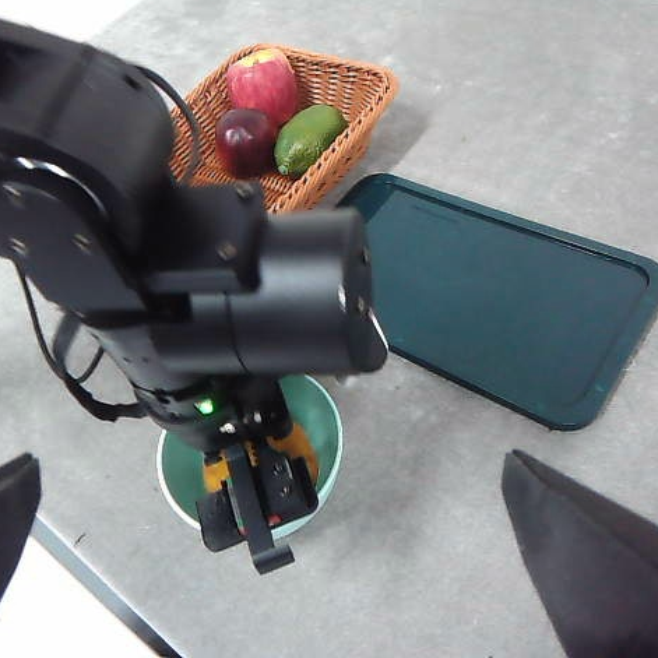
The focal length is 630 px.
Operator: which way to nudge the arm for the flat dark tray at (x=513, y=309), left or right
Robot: Right.
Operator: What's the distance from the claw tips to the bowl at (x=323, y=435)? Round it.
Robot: 11 in.
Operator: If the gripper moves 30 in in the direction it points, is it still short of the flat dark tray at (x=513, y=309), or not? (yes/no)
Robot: No.
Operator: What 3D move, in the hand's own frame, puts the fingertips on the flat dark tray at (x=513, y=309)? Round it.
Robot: Right 7 in, down 4 in, forward 13 in.
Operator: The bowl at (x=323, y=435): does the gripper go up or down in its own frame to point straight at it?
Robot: Down.
